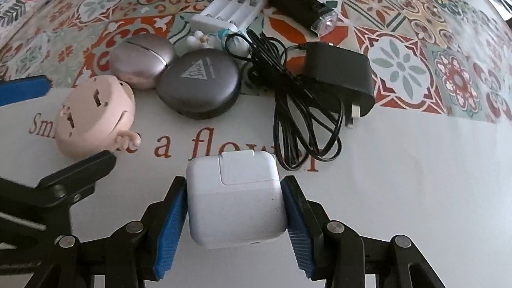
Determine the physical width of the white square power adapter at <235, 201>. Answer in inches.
1.7in

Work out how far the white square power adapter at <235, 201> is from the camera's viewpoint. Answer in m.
0.100m

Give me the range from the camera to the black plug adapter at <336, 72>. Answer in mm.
147mm

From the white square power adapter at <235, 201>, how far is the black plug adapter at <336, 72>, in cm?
10.7cm

